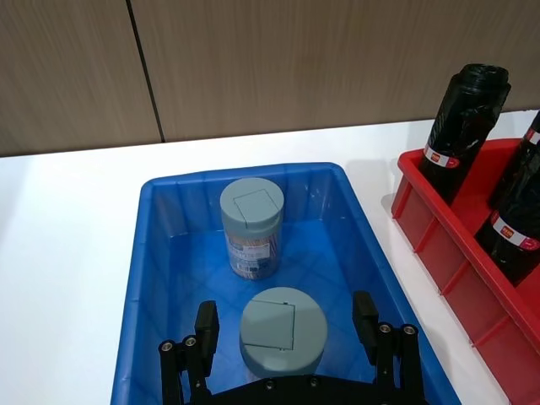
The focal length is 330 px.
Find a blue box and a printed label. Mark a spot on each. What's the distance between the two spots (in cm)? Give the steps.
Blue box: at (332, 256), depth ≈ 31.1 cm
Printed label: at (449, 162), depth ≈ 27.9 cm
Gap in the image plane ≈ 12.6 cm
Depth gap = 31.1 − 27.9 = 3.2 cm
Total distance = √(gap in the image plane² + depth gap²) = √(12.6² + 3.2²) = 13.0 cm
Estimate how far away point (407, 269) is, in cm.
31.3
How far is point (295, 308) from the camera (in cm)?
18.6
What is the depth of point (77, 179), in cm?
39.0
